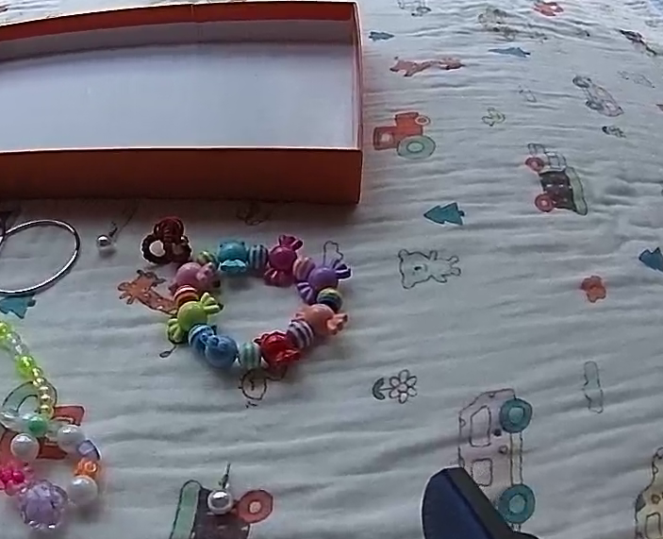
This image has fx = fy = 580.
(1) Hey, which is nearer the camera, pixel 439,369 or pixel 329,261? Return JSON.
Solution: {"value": "pixel 439,369"}
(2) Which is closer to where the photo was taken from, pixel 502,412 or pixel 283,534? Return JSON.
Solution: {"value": "pixel 283,534"}
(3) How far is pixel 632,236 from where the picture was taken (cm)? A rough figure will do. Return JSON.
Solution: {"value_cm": 26}
